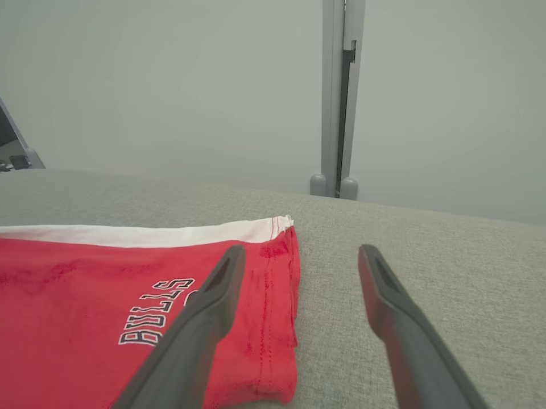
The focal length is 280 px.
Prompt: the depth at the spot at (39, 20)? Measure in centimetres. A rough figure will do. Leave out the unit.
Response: 71

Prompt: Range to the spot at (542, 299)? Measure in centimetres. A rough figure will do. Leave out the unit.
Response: 18

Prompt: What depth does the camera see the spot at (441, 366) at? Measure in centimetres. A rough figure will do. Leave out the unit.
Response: 6

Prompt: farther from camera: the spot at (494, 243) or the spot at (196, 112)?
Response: spot at (196, 112)

